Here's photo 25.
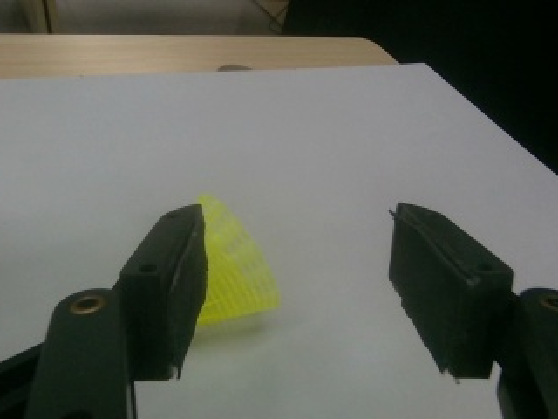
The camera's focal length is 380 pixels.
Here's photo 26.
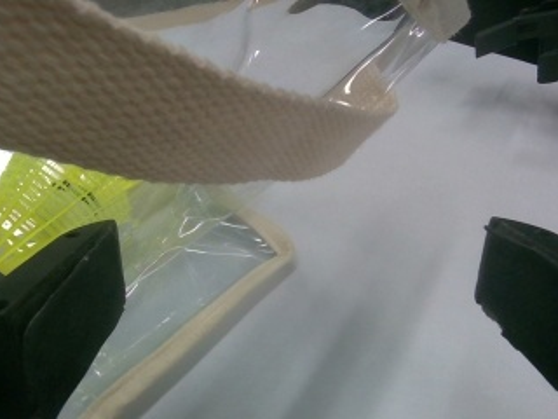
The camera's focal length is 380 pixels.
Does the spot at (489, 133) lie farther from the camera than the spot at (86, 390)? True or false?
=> True.
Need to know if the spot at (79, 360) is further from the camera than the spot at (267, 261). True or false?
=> False.
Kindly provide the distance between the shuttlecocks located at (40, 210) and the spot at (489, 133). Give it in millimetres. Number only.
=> 362
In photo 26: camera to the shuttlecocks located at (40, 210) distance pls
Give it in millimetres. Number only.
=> 165
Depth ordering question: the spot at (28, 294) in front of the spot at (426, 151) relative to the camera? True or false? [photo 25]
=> True.
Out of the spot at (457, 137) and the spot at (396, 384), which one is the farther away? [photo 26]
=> spot at (457, 137)
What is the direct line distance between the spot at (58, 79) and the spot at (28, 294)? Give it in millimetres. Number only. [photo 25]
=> 177
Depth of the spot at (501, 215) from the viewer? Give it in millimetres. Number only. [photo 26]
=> 264
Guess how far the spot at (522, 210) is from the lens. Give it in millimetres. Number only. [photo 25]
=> 336
